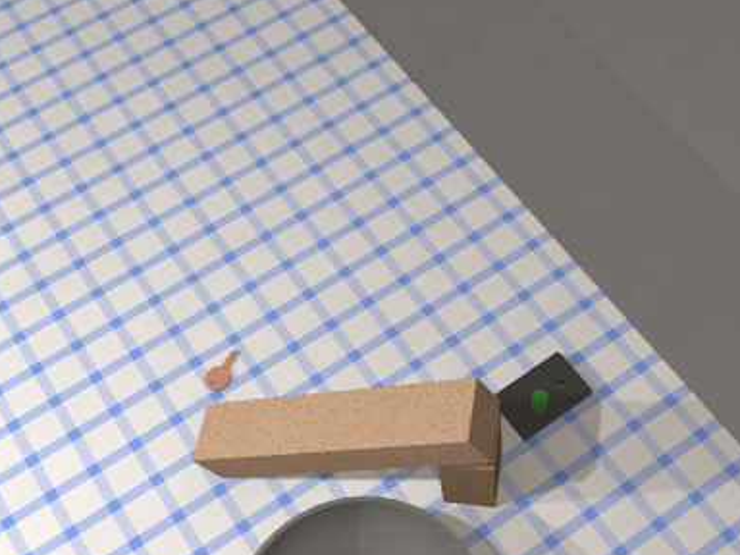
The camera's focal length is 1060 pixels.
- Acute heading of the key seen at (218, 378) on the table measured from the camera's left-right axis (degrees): 79
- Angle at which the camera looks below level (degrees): 58
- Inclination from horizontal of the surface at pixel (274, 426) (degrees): 24
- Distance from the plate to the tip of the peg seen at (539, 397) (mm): 17
